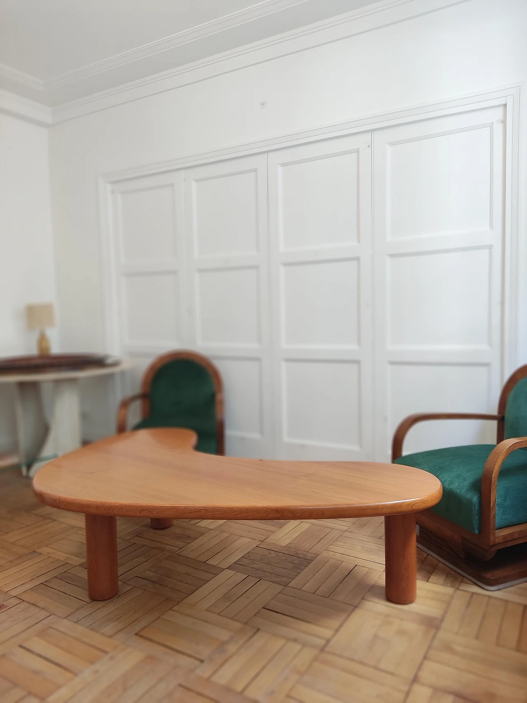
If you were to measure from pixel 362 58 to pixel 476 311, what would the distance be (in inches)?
63.5

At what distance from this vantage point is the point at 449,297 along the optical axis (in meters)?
2.97

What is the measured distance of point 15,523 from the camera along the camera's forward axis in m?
2.81

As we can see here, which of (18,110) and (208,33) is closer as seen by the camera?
(208,33)

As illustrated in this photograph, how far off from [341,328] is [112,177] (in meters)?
2.23

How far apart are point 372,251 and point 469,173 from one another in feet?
2.17

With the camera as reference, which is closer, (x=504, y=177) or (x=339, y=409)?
(x=504, y=177)

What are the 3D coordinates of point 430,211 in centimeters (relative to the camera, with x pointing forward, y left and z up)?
(299, -95, 79)

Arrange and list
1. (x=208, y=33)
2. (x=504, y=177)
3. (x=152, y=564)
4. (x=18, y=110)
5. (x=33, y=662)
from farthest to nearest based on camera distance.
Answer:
(x=18, y=110) > (x=208, y=33) > (x=504, y=177) > (x=152, y=564) > (x=33, y=662)

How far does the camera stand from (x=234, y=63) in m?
3.49

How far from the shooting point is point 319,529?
263 cm

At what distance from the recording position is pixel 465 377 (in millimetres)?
2959

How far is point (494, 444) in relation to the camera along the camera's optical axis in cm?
268

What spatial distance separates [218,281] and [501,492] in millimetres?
2386

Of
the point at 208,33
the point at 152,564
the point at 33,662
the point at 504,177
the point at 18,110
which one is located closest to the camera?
the point at 33,662

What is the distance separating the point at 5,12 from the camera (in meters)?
3.09

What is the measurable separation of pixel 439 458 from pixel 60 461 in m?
1.66

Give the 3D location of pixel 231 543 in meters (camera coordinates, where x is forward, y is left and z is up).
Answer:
(2.47, 0.15, -0.90)

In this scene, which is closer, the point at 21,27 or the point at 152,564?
the point at 152,564

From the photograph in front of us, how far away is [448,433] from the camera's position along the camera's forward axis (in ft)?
9.96

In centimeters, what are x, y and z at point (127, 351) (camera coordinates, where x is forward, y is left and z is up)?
(428, 110, 0)

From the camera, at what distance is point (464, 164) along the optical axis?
288 cm

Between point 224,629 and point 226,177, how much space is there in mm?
2848
